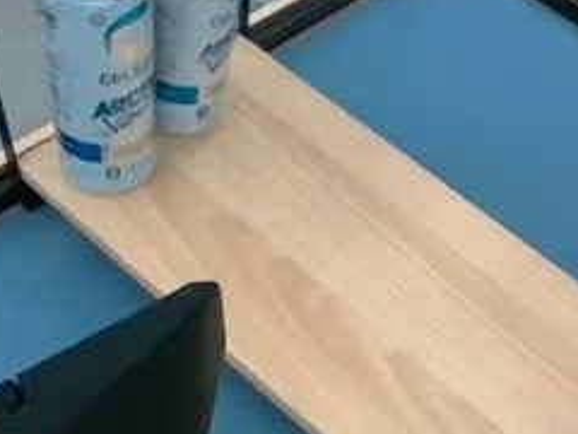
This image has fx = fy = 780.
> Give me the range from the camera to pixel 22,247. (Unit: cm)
53.4cm, roughly.
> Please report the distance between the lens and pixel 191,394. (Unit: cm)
That's 9.6cm.
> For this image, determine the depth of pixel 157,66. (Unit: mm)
Maybe 467mm.
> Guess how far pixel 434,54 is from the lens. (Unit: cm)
Somewhere near 71.9cm.
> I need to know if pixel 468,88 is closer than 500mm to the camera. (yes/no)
No.
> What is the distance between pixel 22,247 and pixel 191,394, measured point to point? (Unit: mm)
The distance is about 466mm.
